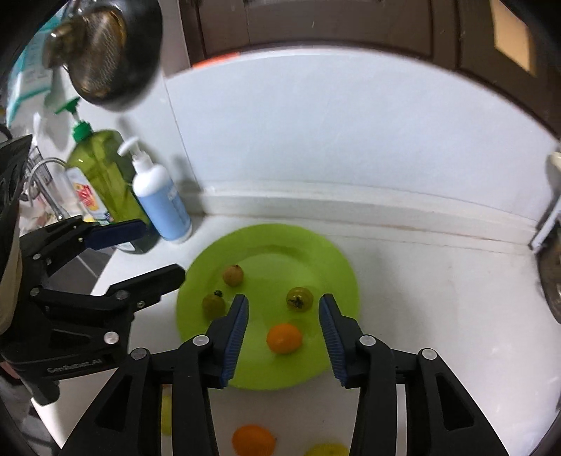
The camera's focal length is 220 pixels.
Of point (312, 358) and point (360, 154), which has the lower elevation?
point (312, 358)
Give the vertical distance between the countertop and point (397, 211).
0.033 m
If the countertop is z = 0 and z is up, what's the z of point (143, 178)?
0.130 m
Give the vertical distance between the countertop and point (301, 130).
0.141 m
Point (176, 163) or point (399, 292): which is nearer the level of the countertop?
point (399, 292)
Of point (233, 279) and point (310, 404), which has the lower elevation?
point (310, 404)
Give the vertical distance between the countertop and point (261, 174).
0.072 m
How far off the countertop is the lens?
0.238 m
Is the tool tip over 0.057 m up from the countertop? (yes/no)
yes
